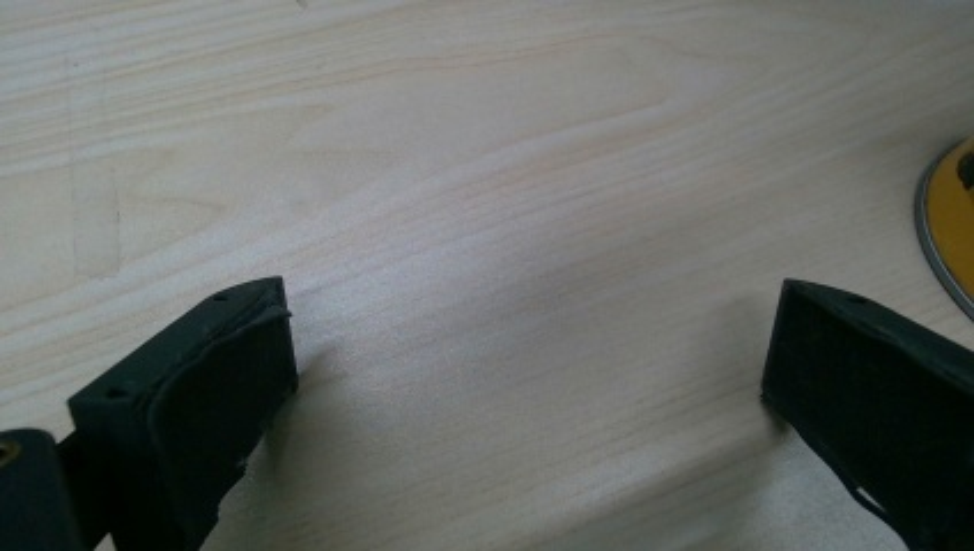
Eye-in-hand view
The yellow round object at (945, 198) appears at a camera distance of 112 millimetres.
